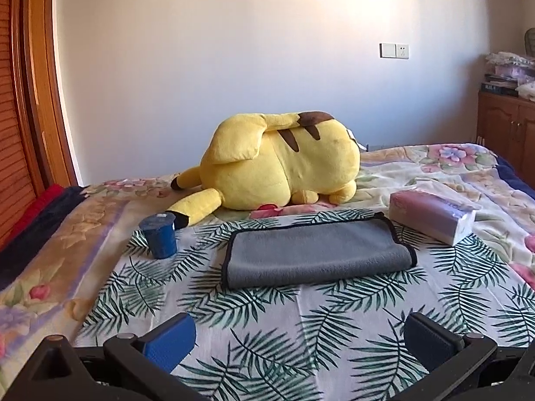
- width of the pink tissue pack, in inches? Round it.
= 3
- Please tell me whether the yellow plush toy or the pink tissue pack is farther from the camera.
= yellow plush toy
